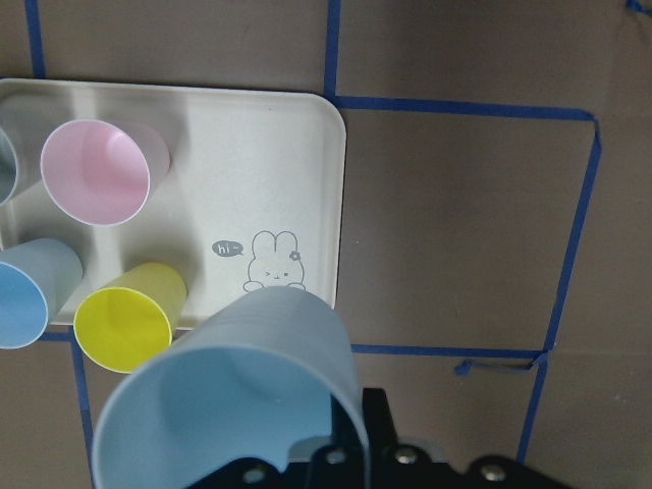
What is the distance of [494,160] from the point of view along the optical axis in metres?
0.421

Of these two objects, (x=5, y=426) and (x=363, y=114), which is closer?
(x=363, y=114)

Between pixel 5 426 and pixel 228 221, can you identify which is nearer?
pixel 228 221

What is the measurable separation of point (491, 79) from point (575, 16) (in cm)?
8.0

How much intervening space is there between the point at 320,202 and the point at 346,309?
113 mm

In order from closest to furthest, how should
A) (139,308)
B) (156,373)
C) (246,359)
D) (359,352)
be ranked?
(156,373), (246,359), (139,308), (359,352)

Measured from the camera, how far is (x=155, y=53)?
0.385m

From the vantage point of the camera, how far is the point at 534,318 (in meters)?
0.477

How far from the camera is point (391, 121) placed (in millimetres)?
408

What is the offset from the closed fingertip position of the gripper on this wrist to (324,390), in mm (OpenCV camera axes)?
(-14, 0, 29)

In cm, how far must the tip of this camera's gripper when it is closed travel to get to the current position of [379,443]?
3.8

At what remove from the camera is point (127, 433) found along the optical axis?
0.141 m

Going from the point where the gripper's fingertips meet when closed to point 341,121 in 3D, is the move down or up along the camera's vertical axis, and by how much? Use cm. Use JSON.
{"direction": "up", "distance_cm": 16.2}

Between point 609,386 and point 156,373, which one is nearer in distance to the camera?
point 156,373

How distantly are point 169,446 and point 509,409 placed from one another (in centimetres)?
45.1

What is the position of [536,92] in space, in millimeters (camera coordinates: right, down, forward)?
(177, -132, 402)

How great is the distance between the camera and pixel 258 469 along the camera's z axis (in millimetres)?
105

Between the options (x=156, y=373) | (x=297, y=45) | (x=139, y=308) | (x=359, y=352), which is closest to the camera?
(x=156, y=373)

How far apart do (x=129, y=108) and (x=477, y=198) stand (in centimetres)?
31.3

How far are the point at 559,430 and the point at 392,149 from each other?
370 mm

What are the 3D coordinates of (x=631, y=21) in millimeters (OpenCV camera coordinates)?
(248, -184, 385)

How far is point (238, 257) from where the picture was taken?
446mm

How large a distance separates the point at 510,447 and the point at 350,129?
39.6 cm

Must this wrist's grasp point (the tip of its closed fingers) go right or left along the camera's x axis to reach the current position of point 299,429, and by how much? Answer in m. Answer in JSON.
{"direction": "left", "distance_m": 0.024}

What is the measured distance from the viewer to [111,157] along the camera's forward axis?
1.293 feet

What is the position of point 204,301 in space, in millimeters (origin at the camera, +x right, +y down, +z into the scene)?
(-121, 53, 460)

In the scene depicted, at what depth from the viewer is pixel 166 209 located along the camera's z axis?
42.7cm
